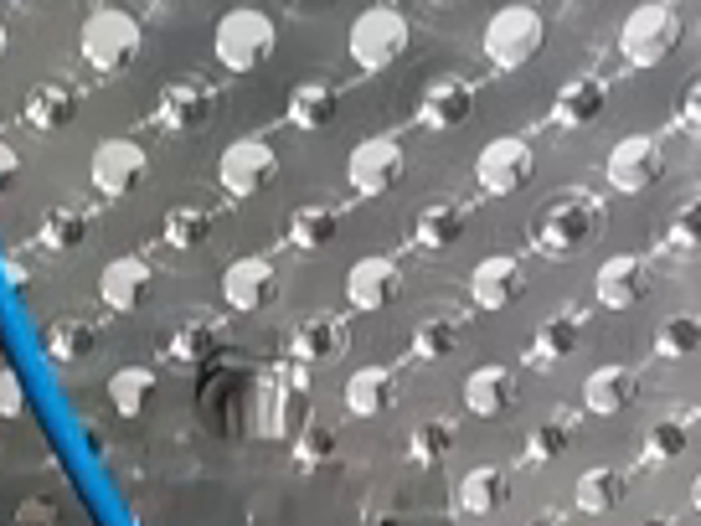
the spot at pixel (600, 7) depth (from camera)	9.3 inches
the screw at (255, 394) depth (from camera)	10.0 inches
the spot at pixel (152, 131) depth (from camera)	9.5 inches
the spot at pixel (523, 214) depth (from camera)	9.9 inches
the spot at pixel (337, 152) depth (from camera)	9.6 inches
the spot at pixel (693, 497) depth (from camera)	10.8 inches
the spot at pixel (682, 131) camera depth	9.7 inches
